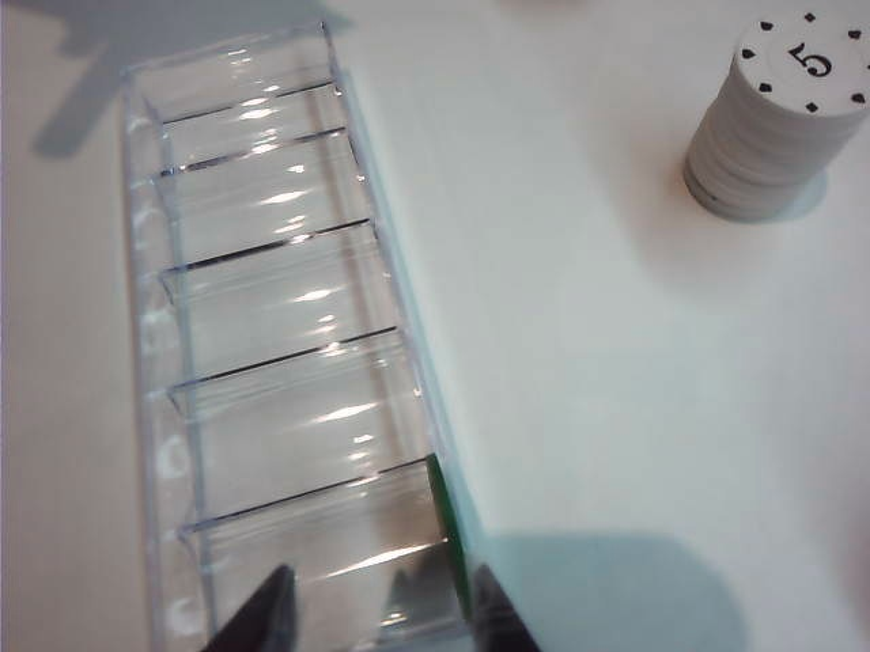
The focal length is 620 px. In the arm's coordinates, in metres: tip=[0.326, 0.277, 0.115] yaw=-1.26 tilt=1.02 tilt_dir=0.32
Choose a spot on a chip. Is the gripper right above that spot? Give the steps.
Chip: pixel (449, 534)
Going straight down, the gripper lands at: (416, 595)
Gap right in the image: about 0.008 m
Gap up in the image: about 0.013 m
Image right, in the arm's axes = (cos(yaw), sin(yaw)) = (cos(-1.26), sin(-1.26)) = (0.306, -0.952)
Image up, in the arm's axes = (-sin(yaw), cos(yaw)) = (0.952, 0.306)
Move = gap right * image right + gap up * image up = 0.008 * (0.306, -0.952) + 0.013 * (0.952, 0.306) = (0.015, -0.004) m
Target = tip + move = (0.326, 0.277) + (0.015, -0.004) = (0.341, 0.273) m
Length of the move = sqrt(0.015^2 + (-0.004)^2) = 0.016 m
Lined up (within 0.02 m)? 0.016 < 0.02, so yes
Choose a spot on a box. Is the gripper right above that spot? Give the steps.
Box: pixel (260, 280)
Going straight down, the gripper lands at: (416, 595)
Gap right in the image: about -0.057 m
Gap up in the image: about 0.097 m
Image right, in the arm's axes = (cos(yaw), sin(yaw)) = (cos(-1.26), sin(-1.26)) = (0.306, -0.952)
Image up, in the arm's axes = (-sin(yaw), cos(yaw)) = (0.952, 0.306)
Move = gap right * image right + gap up * image up = -0.057 * (0.306, -0.952) + 0.097 * (0.952, 0.306) = (0.075, 0.084) m
Target = tip + move = (0.326, 0.277) + (0.075, 0.084) = (0.401, 0.361) m
Length of the move = sqrt(0.075^2 + 0.084^2) = 0.113 m
Lined up (within 0.02 m)? 0.113 >= 0.02, so no
